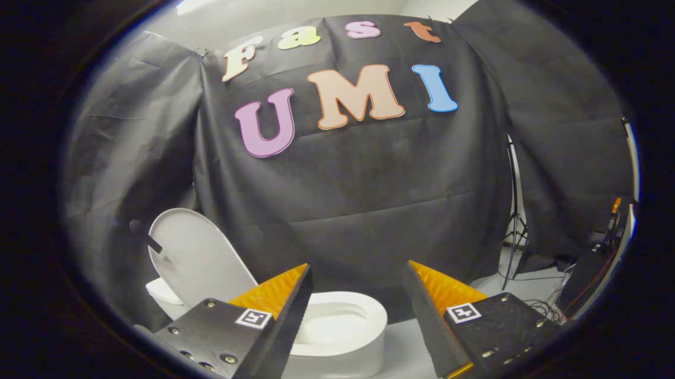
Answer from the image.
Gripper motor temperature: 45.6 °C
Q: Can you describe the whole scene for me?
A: A white toilet with its lid raised stands in front of a black backdrop, which has colorful letters reading "Fast UMI" on it. Two gripper fingers with orange parts and black-and-white square markers reach in from the bottom. A thin stand and some cables are on the right.
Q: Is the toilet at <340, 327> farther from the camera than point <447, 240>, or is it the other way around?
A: Point <447, 240>.
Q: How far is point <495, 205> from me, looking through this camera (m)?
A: 0.750 meters.
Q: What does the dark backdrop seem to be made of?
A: It seems to be made of black fabric.
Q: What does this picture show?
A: It shows a wide fisheye view of a two-fingered gripper facing a white toilet, with a black backdrop and colorful letters behind it.
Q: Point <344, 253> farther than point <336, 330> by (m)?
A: 0.314 meters.
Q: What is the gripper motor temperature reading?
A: 45.6 °C
